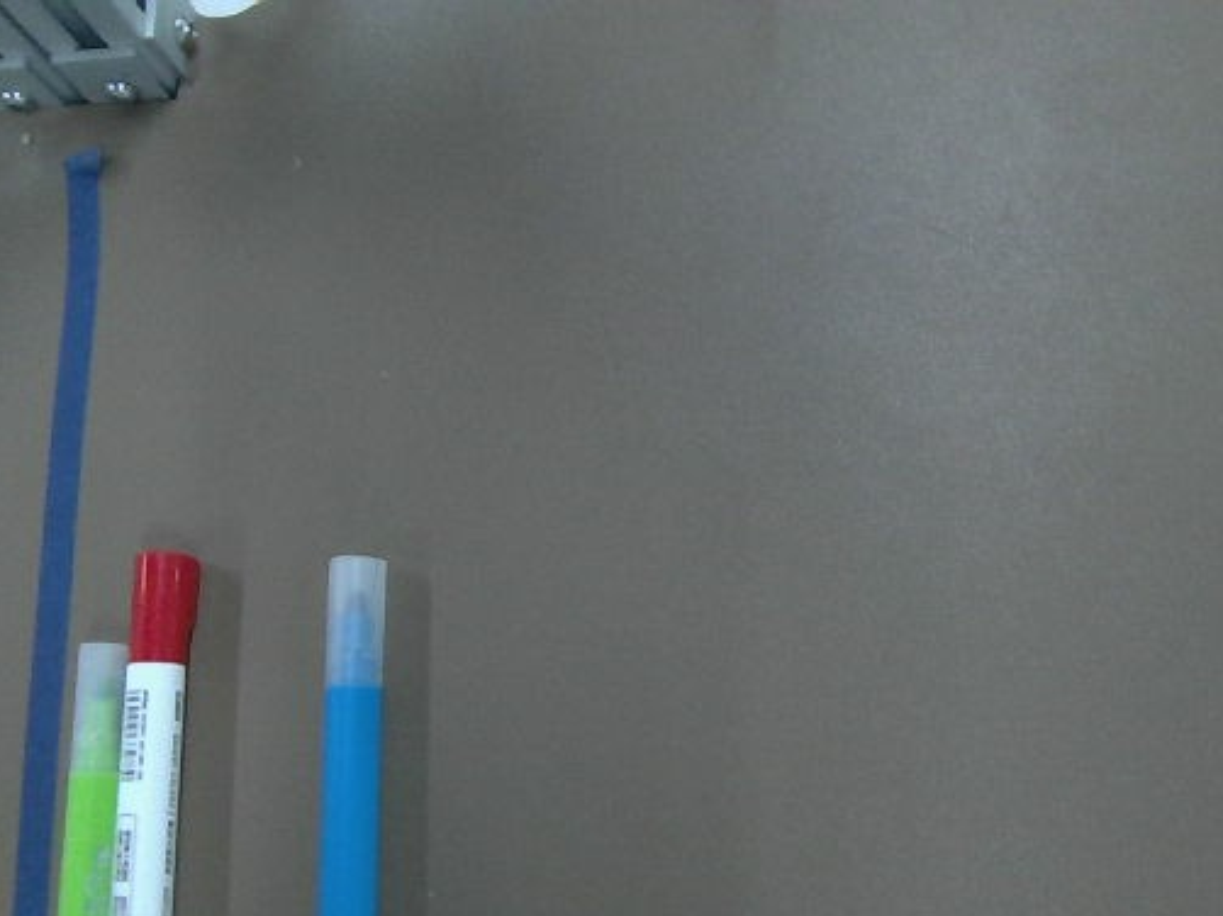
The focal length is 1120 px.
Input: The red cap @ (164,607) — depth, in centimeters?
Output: 31.0cm
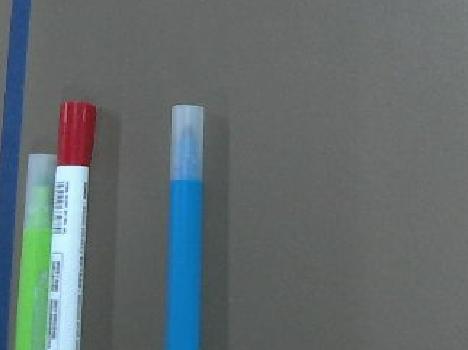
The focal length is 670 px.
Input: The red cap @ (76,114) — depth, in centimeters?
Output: 32.3cm
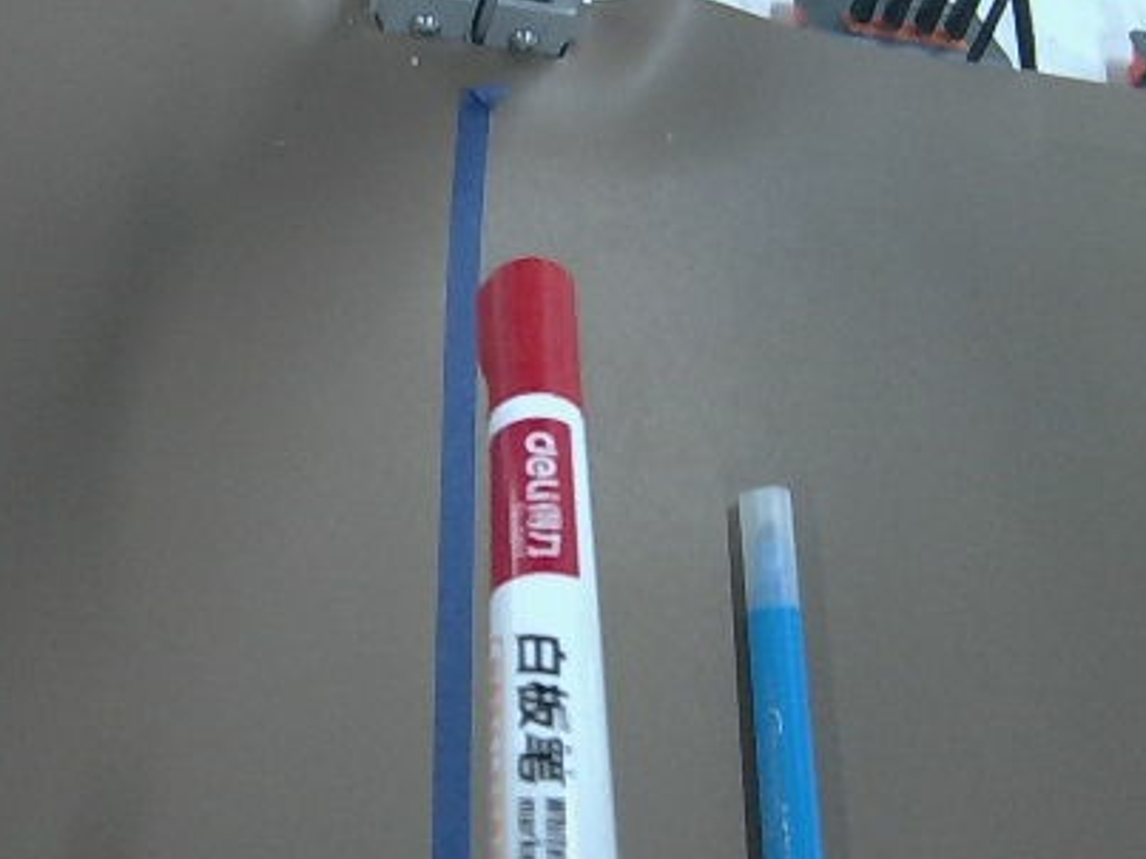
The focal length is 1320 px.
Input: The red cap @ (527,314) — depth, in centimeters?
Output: 21.2cm
